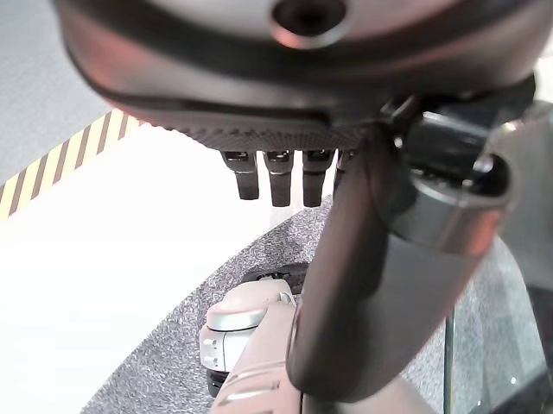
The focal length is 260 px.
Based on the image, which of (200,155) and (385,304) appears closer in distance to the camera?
(385,304)

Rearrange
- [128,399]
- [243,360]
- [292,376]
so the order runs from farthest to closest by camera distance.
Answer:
[128,399]
[243,360]
[292,376]

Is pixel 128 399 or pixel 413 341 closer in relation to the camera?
pixel 413 341

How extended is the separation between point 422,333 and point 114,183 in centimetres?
73.4

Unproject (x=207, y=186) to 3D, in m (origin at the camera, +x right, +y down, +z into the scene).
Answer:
(-0.201, -0.077, 0.641)

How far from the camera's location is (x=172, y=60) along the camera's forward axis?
0.046 m

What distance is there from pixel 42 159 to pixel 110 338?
18.10 inches

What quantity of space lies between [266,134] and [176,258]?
60.9cm

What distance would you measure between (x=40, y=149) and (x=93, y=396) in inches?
22.96

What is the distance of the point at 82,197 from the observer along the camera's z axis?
626mm

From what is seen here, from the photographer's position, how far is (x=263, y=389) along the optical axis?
13.9 centimetres

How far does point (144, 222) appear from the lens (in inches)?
24.46

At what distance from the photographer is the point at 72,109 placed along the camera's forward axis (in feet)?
2.114

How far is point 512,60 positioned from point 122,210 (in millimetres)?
725

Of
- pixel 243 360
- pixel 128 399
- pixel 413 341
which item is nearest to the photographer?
pixel 413 341

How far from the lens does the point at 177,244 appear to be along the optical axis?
0.618 m

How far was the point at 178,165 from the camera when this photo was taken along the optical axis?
0.645 metres

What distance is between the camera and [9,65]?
0.639 metres

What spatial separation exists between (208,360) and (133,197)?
0.513m

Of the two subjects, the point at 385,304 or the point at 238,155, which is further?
the point at 238,155

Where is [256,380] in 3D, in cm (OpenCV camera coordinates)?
(-1.9, 9.3, 14.9)

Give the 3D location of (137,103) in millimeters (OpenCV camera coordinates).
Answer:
(-32, -25, 56)

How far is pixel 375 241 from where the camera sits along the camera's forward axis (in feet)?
0.192
